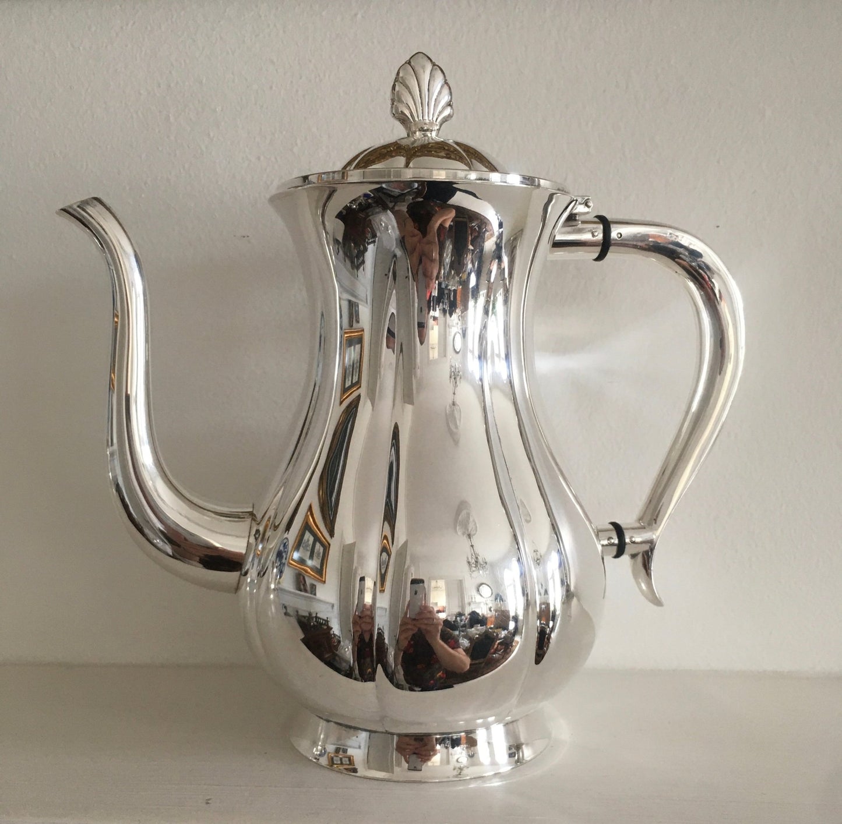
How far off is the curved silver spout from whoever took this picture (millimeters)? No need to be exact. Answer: approximately 444 mm
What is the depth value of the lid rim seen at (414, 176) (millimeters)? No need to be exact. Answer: approximately 414 mm
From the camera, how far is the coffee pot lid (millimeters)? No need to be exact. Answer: approximately 462 mm
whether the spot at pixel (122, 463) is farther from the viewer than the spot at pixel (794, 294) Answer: no
